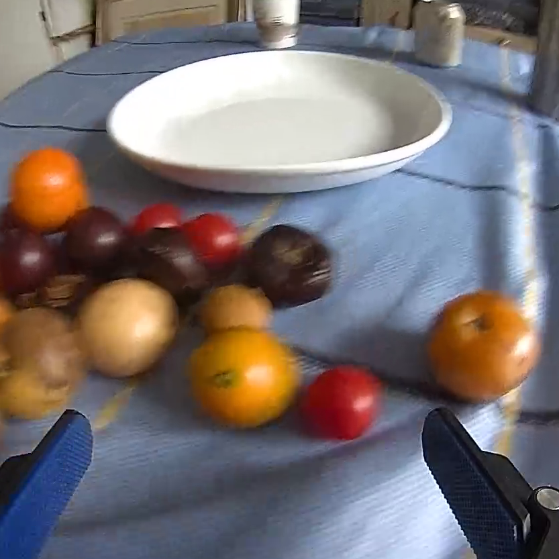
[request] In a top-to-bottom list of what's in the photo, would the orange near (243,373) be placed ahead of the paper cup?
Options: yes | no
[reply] no
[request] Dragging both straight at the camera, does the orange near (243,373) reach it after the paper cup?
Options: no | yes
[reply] no
